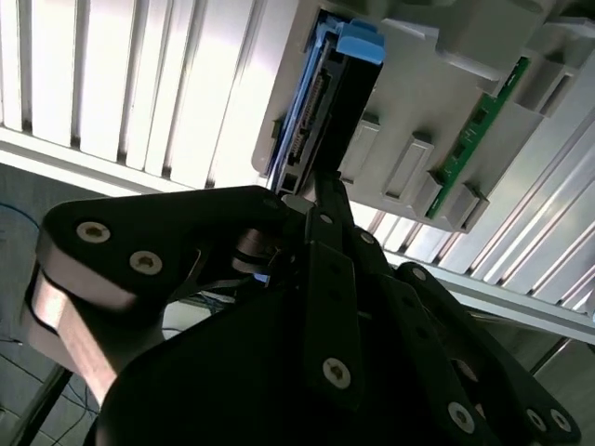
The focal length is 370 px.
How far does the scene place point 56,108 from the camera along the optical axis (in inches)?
11.84

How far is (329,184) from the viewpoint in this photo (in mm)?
151

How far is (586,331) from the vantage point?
41.4cm

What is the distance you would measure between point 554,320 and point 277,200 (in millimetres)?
431

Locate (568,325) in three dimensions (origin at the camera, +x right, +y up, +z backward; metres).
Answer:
(0.307, -0.119, -0.411)

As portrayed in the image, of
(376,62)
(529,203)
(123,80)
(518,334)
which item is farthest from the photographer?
(518,334)

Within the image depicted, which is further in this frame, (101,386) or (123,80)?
(123,80)

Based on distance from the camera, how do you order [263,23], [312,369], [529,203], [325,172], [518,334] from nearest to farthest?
1. [312,369]
2. [325,172]
3. [263,23]
4. [529,203]
5. [518,334]

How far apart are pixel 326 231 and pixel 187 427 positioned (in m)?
0.071

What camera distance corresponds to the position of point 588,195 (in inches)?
13.07

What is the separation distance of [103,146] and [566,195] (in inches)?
16.41

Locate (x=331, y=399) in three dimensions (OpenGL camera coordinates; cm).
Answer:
(0.6, -3.0, -6.1)

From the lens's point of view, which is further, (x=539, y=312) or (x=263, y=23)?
(x=539, y=312)

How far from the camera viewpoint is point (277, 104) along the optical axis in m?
0.291

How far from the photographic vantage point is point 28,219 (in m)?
1.347

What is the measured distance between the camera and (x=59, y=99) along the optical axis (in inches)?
11.69

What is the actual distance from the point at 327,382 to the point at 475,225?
13.14 inches

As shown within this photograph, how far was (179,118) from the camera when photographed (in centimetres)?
30.4

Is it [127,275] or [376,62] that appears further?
[376,62]

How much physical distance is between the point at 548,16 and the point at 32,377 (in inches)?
91.70

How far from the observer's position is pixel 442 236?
359 mm

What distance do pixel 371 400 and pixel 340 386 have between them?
12 millimetres

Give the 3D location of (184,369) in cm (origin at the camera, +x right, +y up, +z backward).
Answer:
(-1.9, -2.5, -6.2)
